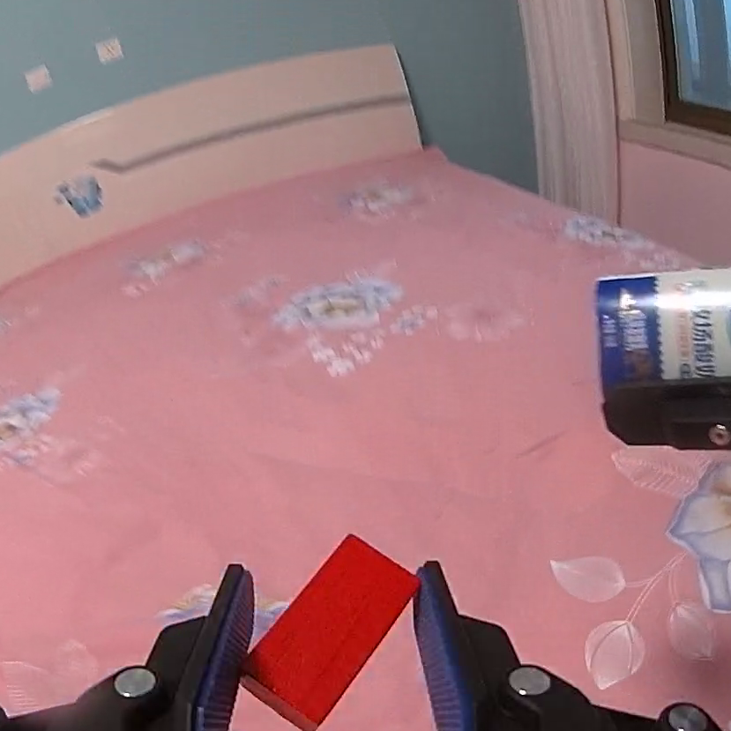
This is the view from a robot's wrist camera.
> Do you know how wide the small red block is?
0.019 m
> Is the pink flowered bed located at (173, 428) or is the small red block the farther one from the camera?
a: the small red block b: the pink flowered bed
b
